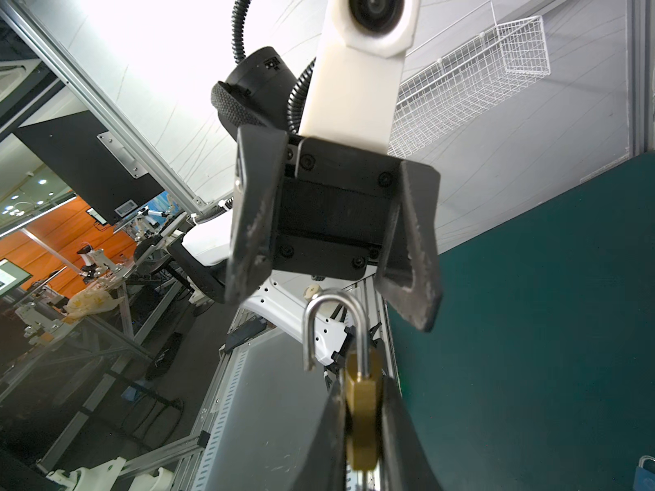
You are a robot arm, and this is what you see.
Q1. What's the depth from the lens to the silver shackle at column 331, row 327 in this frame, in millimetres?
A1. That's 486 mm.

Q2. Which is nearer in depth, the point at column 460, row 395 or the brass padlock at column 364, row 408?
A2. The brass padlock at column 364, row 408, it seems.

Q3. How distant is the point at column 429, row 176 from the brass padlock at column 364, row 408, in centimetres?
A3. Approximately 9.0 cm.

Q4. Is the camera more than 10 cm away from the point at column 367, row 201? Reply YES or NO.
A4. YES

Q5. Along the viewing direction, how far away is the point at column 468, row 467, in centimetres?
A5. 38.3 cm or so.

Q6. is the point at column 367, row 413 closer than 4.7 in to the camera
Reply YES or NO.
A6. YES

